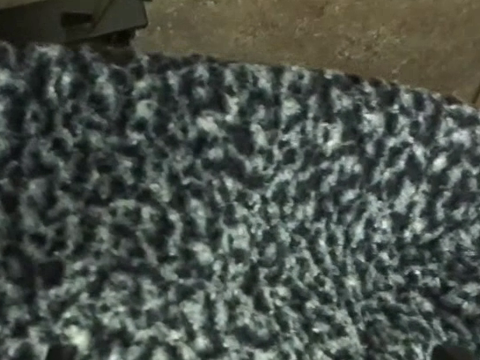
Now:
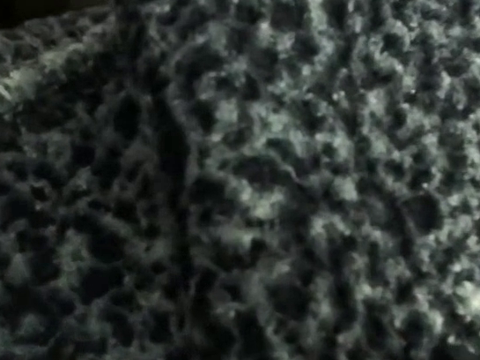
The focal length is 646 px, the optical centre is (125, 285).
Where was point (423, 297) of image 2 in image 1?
[35, 334]
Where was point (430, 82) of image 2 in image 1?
[82, 176]
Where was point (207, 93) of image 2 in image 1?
out of view
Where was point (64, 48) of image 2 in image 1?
out of view
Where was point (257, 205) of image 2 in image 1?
out of view
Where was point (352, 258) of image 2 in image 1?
out of view
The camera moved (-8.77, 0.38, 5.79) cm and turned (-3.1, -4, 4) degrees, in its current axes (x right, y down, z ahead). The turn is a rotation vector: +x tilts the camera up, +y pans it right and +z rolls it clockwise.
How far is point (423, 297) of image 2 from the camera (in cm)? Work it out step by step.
In image 1: (35, 334)
Lens distortion: small
With the camera's turn undone = (35, 334) rotated by (3.1, 4, -4) degrees = (83, 303)
Shift in x = 83 − 423 = -340 px
Pixels from centre = 83 − 125 = -42 px
Depth = (focal length × move right − pixels from centre × move ahead) / shift = (646 × (-8.77) − (-42) × 5.79) / (-340) = (-5665.42 − (-243.18)) / (-340) = -5422.24 / (-340) = 15.9 cm
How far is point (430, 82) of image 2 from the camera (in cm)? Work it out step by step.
In image 1: (82, 176)
Lens distortion: small
With the camera's turn undone = (82, 176) rotated by (3.1, 4, -4) degrees = (118, 142)
Shift in x = 118 − 430 = -312 px
Pixels from centre = 118 − 125 = -7 px
Depth = (focal length × move right − pixels from centre × move ahead) / shift = (646 × (-8.77) − (-7) × 5.79) / (-312) = (-5665.42 − (-40.53)) / (-312) = -5624.89 / (-312) = 18.0 cm
